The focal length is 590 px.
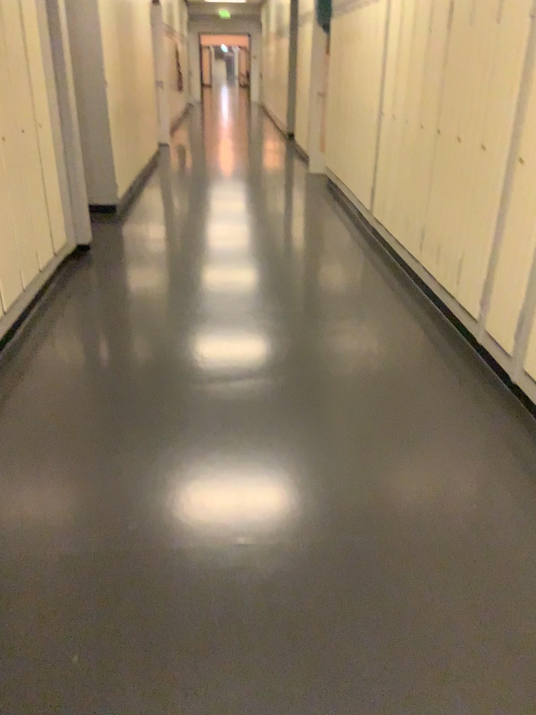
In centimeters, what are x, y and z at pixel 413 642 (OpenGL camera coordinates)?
(37, -74, -150)

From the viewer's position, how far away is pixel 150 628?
1528 millimetres

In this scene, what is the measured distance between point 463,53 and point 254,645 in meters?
2.81

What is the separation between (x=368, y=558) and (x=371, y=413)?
817 mm

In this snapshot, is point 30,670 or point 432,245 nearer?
point 30,670

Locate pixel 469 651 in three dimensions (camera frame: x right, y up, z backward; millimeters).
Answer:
(506, -753, -1482)

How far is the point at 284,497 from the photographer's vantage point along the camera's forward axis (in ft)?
6.55

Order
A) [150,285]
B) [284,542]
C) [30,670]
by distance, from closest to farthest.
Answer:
[30,670]
[284,542]
[150,285]

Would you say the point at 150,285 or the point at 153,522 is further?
the point at 150,285

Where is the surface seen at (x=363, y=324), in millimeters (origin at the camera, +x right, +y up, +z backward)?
(536, 144, -3309)

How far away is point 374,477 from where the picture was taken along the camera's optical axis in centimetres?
210

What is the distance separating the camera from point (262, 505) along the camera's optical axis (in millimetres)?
1956

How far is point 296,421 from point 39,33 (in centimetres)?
280

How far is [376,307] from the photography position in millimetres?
3535

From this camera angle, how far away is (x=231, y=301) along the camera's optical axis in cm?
356

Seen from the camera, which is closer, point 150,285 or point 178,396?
point 178,396

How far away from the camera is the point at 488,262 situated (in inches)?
105

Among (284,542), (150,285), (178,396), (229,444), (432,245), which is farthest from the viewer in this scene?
(150,285)

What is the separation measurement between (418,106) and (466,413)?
2047mm

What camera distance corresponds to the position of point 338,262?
4.30 m

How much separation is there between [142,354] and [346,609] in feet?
5.60

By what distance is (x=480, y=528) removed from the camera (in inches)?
73.9

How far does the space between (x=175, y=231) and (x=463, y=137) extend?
261 cm
